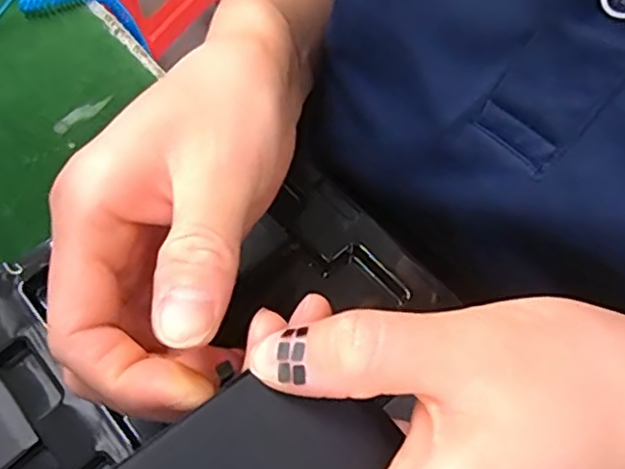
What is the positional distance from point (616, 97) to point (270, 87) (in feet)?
0.325

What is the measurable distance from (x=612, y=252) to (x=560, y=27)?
0.221 ft

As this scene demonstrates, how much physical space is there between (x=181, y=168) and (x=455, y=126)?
92 millimetres

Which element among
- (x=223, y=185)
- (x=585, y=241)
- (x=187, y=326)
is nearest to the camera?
(x=187, y=326)

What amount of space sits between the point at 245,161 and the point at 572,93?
0.314ft

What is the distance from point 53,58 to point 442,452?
384 mm

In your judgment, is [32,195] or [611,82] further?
[32,195]

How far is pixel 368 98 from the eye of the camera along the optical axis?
23.6cm

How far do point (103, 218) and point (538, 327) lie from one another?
4.59 inches

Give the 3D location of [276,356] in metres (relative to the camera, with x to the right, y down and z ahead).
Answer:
(-0.009, 0.030, 0.157)

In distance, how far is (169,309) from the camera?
15.8 cm

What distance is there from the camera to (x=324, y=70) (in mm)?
246

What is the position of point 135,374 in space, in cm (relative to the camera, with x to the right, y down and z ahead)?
(-4.7, 3.7, 16.2)

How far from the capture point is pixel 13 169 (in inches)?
14.85

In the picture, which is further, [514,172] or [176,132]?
[514,172]

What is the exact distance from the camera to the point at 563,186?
7.72 inches

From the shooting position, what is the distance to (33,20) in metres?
0.435

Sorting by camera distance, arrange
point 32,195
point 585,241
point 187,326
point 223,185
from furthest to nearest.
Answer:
point 32,195
point 585,241
point 223,185
point 187,326

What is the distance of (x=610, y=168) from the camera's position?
188mm

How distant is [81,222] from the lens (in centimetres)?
16.9

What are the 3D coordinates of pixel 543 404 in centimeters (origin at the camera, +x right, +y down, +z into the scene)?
(5.2, 3.9, 14.8)

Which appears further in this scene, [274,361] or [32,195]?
[32,195]

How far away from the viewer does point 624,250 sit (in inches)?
7.62
